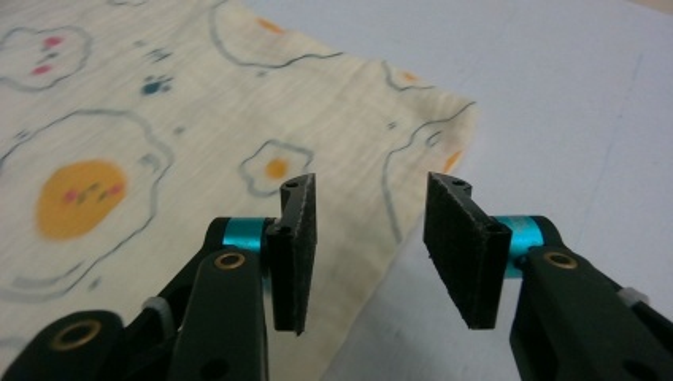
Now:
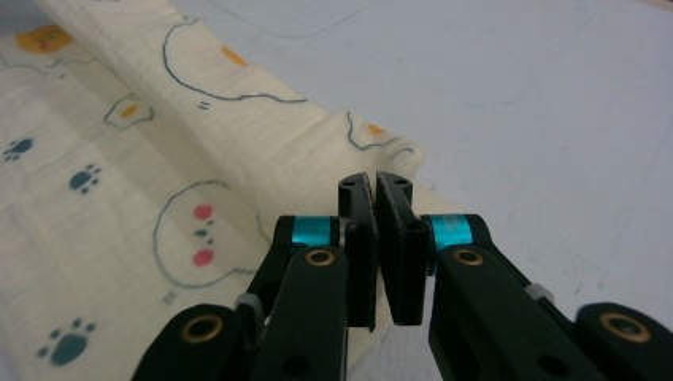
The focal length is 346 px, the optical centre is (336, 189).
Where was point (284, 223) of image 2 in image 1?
on the gripper
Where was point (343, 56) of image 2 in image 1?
[198, 93]
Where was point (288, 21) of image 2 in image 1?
[132, 43]
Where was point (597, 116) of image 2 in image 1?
[518, 159]
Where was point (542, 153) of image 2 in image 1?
hidden
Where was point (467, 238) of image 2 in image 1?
on the gripper
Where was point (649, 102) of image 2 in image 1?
[581, 132]
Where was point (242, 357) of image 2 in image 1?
on the gripper
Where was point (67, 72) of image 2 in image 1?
out of view
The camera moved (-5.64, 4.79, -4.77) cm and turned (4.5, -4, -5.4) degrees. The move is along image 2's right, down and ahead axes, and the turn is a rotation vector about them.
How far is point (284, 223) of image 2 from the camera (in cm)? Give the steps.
Same point in image 1: it moves with the camera, so can't triangulate
Depth by eye ~ 8.6 cm
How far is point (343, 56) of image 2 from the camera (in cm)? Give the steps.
Same point in image 1: (198, 93)
Lens distortion: small
Corrected for the turn = (198, 93) rotated by (-4.5, 4, 5.4) degrees = (235, 113)
Disparity in x = 235 - 343 = -108 px
Pixels from centre = 235 - 336 = -101 px
Depth = (focal length * move right - pixels from centre * move ahead) / disparity = (346 * (-5.64) - (-101) * (-4.77)) / (-108) = (-1951.44 - 481.77) / (-108) = -2433.21 / (-108) = 22.5 cm
